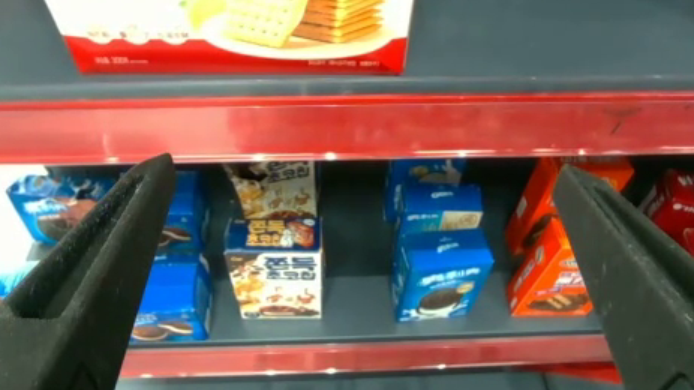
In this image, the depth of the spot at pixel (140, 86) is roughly 30 centimeters.
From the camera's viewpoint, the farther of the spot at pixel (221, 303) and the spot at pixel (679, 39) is the spot at pixel (221, 303).
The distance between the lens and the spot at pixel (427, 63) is 33 centimeters.
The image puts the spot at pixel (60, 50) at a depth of 32 centimeters.
